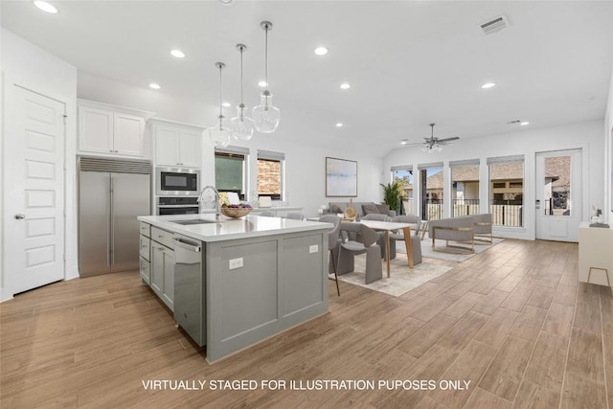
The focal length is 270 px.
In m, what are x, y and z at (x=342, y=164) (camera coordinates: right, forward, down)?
(1.20, 8.88, -1.34)

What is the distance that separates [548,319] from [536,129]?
262 inches

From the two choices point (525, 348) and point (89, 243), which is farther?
point (89, 243)

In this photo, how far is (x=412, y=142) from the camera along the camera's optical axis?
28.1 feet

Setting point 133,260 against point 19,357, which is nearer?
point 19,357

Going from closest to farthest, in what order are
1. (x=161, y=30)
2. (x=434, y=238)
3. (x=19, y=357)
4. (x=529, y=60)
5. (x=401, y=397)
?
(x=401, y=397) → (x=19, y=357) → (x=161, y=30) → (x=529, y=60) → (x=434, y=238)

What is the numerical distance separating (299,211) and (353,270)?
3487 millimetres

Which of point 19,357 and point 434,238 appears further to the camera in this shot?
point 434,238

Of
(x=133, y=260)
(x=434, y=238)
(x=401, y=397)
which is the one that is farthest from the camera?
(x=434, y=238)

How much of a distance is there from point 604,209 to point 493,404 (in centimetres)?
623

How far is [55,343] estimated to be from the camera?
2078 millimetres

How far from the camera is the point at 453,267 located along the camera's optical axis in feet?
13.9

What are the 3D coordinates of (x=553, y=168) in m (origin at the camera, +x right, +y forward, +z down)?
(6.38, 6.88, -0.94)

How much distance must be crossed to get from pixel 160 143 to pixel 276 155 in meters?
3.04

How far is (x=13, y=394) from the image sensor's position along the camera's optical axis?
154 cm

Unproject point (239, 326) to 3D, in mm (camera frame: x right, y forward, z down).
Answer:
(-490, 1959, 896)

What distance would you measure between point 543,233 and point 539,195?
0.99 metres

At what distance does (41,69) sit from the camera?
3309 millimetres

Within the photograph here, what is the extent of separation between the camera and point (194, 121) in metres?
5.21

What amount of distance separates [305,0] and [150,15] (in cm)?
155

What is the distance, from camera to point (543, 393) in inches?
60.8

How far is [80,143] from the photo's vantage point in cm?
379

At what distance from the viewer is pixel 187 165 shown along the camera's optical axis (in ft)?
15.6
